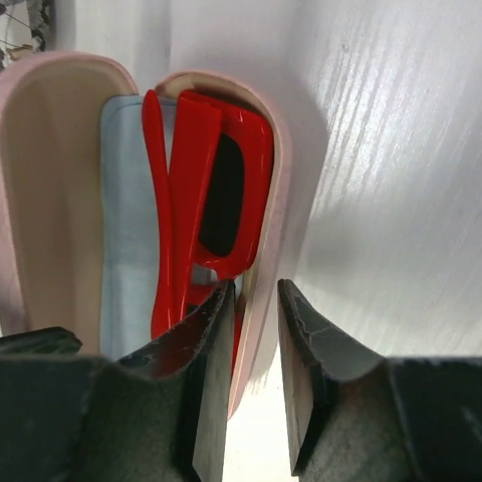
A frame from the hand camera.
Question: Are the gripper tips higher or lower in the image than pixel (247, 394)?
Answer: Higher

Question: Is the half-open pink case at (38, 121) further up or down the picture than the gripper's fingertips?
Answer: Up

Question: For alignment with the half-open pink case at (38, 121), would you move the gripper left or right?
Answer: Left

